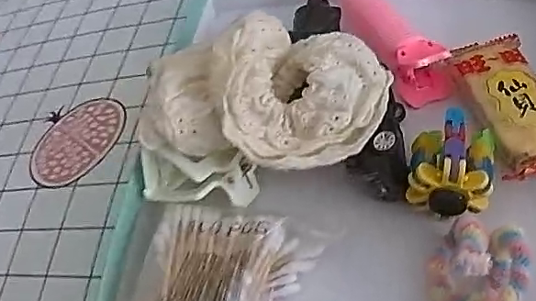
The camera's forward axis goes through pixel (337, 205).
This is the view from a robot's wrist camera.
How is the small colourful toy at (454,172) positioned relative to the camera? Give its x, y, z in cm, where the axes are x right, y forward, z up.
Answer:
(4.3, 22.9, 2.6)
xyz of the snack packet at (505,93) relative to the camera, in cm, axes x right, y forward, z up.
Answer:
(7.5, 26.1, 6.9)
